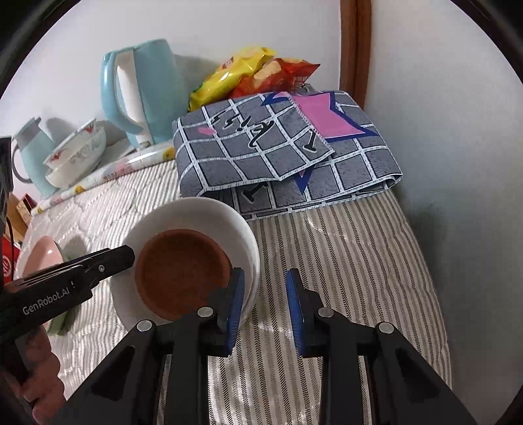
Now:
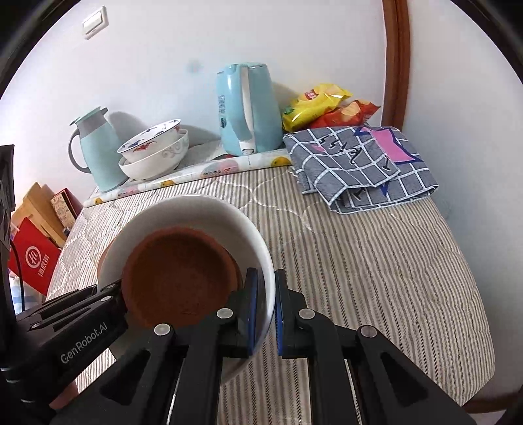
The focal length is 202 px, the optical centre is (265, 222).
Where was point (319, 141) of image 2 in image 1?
[211, 121]
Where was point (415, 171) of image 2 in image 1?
[362, 150]
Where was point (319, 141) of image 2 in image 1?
[211, 120]
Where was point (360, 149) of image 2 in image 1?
[271, 124]
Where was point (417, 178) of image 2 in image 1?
[363, 162]
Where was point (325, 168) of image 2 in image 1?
[191, 162]
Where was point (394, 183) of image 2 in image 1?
[321, 171]
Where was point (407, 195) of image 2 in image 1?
[343, 191]
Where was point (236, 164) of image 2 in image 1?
[129, 163]
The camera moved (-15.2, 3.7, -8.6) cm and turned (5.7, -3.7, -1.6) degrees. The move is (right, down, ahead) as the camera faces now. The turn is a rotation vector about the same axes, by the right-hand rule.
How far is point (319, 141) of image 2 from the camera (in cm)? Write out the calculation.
In image 1: (211, 120)
Lens distortion: too large to triangulate
Depth ≈ 34.2 cm
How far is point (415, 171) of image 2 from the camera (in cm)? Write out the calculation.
In image 1: (362, 150)
Lens distortion: too large to triangulate
Depth ≈ 29.0 cm
